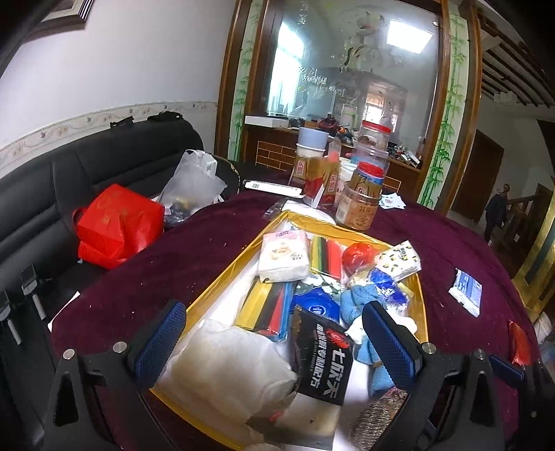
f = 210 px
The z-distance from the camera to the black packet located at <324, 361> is 14.4cm.
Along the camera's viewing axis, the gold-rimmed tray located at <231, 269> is 22.5cm out.
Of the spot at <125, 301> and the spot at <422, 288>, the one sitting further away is the spot at <422, 288>.
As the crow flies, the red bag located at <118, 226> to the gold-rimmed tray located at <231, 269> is 55.0cm.
